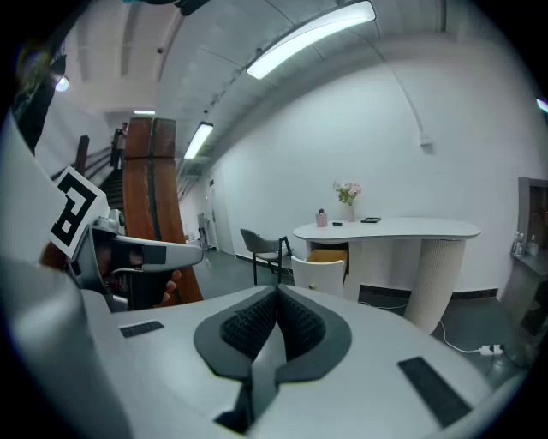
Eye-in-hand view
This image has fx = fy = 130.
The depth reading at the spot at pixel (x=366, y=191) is 103.0 cm.
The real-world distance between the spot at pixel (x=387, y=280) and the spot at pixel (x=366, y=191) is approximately 87.4 cm.
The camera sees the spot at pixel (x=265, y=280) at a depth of 181.8 cm.
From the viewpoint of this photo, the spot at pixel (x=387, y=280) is 94.5 cm away.
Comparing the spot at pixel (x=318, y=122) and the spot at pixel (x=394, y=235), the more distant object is the spot at pixel (x=318, y=122).
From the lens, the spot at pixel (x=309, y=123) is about 127.2 cm away.
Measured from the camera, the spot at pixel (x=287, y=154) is 156.2 cm away.
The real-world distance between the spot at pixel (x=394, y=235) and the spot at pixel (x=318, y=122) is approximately 133.5 cm.
